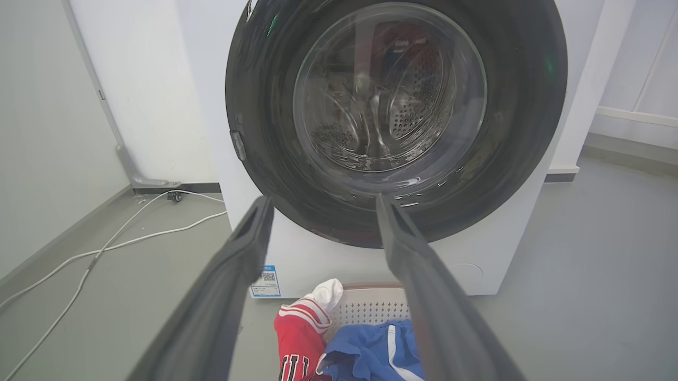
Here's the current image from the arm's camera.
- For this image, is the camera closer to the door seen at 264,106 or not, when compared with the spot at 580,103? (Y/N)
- Y.
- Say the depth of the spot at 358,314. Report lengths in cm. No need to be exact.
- 55 cm.
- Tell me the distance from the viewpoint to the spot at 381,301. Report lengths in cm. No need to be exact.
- 54 cm.
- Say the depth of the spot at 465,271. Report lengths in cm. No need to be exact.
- 59 cm.
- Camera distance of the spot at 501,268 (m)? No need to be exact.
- 0.58 m.
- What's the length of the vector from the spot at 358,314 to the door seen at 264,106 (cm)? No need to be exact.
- 46 cm.
